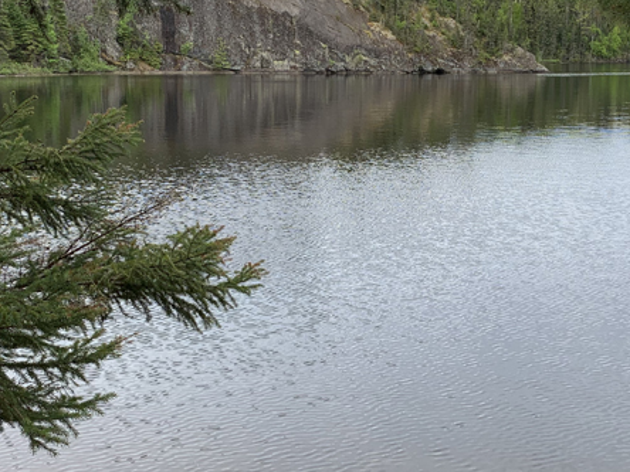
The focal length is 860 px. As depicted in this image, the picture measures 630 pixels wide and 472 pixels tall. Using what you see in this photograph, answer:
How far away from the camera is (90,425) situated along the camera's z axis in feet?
39.3

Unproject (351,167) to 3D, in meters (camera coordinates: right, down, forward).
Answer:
(1.41, -2.57, 32.57)

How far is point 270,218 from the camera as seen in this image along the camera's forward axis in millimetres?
23573

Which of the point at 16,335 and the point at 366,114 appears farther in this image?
the point at 366,114

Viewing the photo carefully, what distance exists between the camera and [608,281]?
17.7 meters

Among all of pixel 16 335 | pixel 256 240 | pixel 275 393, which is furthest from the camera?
pixel 256 240

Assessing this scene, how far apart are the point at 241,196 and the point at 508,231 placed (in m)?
8.60

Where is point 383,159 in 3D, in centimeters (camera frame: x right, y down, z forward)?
(283, -311, 3492)

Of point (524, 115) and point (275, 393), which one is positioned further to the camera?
point (524, 115)

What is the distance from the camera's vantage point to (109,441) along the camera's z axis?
1144 centimetres

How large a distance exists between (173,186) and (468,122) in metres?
25.7

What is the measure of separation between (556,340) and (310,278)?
568cm

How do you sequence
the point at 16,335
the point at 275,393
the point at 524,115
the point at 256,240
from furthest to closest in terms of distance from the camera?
the point at 524,115
the point at 256,240
the point at 275,393
the point at 16,335

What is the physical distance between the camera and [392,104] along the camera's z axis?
204 feet

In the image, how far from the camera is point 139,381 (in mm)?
13182

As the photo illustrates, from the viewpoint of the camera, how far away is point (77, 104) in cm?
5455

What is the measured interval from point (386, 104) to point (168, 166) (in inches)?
1278

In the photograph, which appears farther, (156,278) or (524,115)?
(524,115)

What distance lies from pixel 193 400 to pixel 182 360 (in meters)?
1.54

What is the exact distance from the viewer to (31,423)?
5.99 m

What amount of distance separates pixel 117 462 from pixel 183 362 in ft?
10.2

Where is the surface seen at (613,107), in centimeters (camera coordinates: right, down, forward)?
(2122, -918, 5934)

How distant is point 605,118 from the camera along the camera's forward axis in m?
51.5
